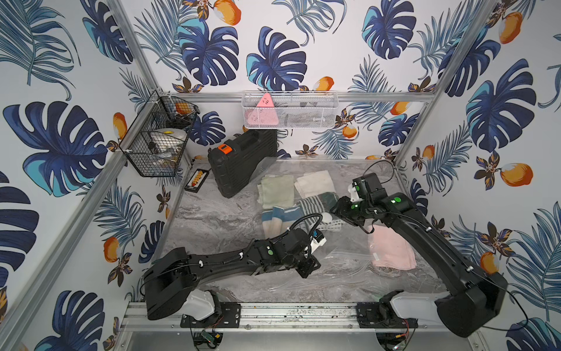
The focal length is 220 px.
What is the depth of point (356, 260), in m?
0.887
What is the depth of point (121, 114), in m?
0.754
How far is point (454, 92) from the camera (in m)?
0.862
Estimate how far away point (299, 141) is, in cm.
118.5
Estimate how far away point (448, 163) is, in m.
0.888
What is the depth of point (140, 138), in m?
0.786
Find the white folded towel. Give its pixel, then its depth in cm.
(312, 183), 111.8 cm
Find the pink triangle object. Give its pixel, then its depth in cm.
(265, 113), 90.6 cm
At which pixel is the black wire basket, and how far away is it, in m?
(154, 145), 0.857 m
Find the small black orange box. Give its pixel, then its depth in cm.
(194, 184), 111.1 cm
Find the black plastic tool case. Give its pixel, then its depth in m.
(234, 162), 0.931 m
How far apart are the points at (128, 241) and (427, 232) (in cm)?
92.7
